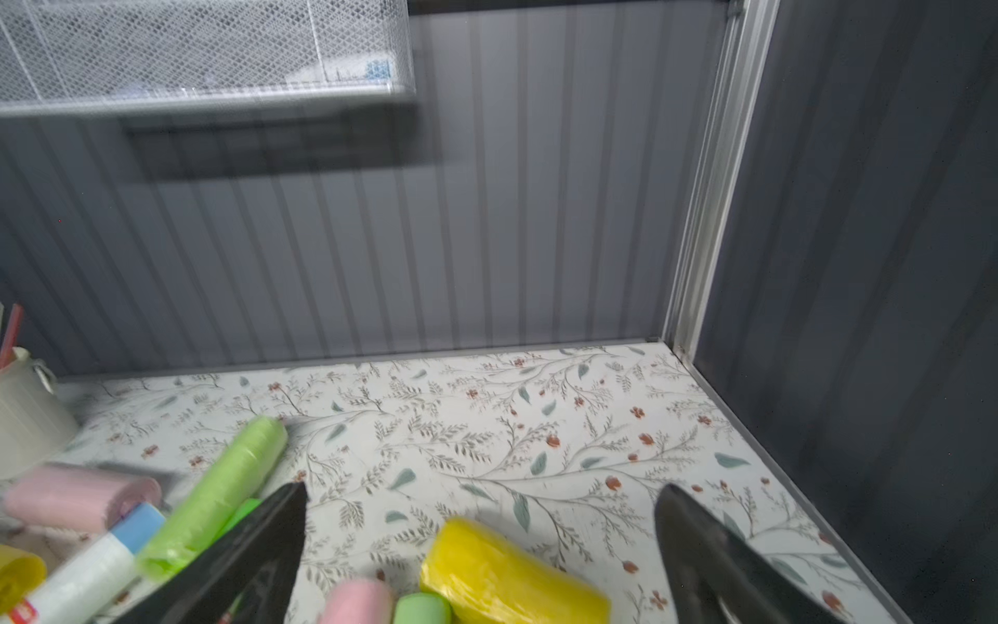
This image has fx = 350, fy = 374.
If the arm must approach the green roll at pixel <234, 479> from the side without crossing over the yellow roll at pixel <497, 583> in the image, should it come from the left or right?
Left.

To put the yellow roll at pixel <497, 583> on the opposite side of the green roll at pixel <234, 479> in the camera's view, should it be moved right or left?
Left.

